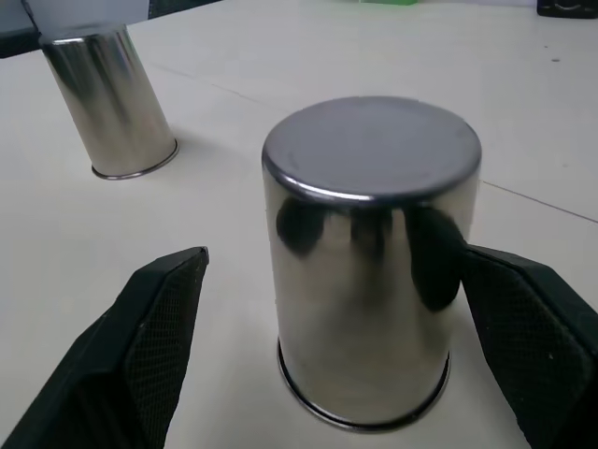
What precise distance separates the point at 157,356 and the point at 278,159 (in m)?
0.046

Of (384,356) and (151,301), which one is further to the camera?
(384,356)

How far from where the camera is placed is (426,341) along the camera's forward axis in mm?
95

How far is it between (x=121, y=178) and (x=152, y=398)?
0.718ft

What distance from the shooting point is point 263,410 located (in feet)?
0.380

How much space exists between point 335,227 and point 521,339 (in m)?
0.042

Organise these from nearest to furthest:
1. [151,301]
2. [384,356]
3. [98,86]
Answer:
[151,301] < [384,356] < [98,86]

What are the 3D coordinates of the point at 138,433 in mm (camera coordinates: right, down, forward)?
(-26, 35, 60)

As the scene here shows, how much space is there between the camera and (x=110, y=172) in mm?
252

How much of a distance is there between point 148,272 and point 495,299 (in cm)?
7.3

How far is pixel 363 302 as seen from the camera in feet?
0.272

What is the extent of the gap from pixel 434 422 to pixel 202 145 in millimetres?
232

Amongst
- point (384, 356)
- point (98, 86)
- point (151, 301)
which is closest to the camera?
point (151, 301)

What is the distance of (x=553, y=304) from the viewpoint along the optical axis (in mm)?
63

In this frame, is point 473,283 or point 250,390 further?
point 250,390

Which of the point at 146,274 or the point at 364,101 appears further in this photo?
the point at 364,101

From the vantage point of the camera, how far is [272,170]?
0.264ft

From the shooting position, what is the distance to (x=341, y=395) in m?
0.102

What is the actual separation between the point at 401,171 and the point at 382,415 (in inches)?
2.86

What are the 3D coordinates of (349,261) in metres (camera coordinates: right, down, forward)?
(0.012, 0.008, 0.077)

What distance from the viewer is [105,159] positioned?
0.246 metres

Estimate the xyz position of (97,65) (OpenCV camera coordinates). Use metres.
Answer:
(-0.116, -0.093, 0.215)

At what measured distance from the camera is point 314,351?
0.097m
